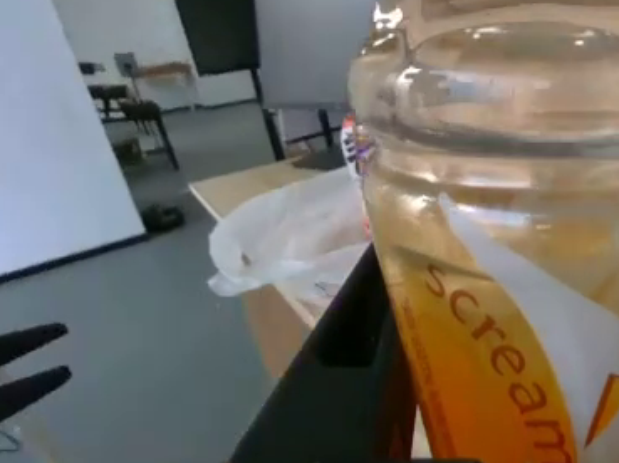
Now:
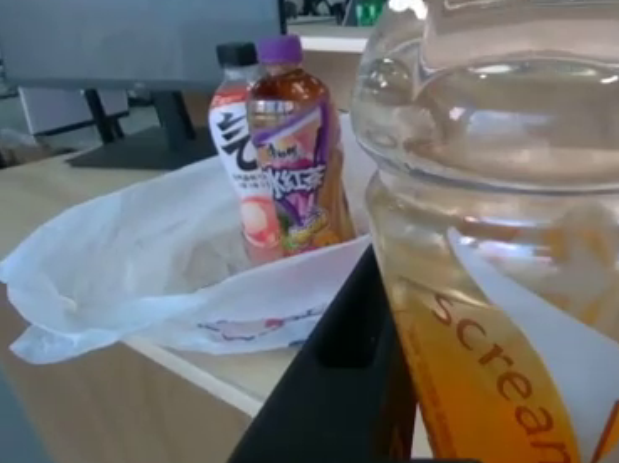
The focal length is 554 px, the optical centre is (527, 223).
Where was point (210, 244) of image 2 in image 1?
[351, 229]
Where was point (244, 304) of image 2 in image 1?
[336, 271]
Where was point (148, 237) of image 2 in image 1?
[305, 220]
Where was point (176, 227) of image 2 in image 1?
[326, 215]
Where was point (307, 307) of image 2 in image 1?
hidden
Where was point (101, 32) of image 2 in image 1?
[320, 68]
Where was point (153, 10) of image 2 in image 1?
[351, 51]
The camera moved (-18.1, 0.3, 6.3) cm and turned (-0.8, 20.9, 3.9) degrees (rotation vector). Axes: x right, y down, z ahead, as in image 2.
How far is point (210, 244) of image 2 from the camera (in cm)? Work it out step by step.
In image 1: (351, 229)
Lens distortion: small
With the camera's turn undone = (351, 229) rotated by (0.8, -20.9, -3.9) degrees = (87, 244)
Parallax in x = 87 - 210 = -123 px
Pixels from centre = 87 - 527 = -440 px
Depth = (focal length · move right - pixels from centre · move ahead) / parallax = (554 · (-18.1) - (-440) · 6.3) / (-123) = (-10027.4 - (-2772)) / (-123) = -7255.4 / (-123) = 59.0 cm
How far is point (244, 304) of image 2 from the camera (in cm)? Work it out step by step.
In image 1: (336, 271)
Lens distortion: small
With the camera's turn undone = (336, 271) rotated by (0.8, -20.9, -3.9) degrees = (69, 297)
Parallax in x = 69 - 244 = -175 px
Pixels from centre = 69 - 527 = -458 px
Depth = (focal length · move right - pixels from centre · move ahead) / parallax = (554 · (-18.1) - (-458) · 6.3) / (-175) = (-10027.4 - (-2885.4)) / (-175) = -7142 / (-175) = 40.8 cm
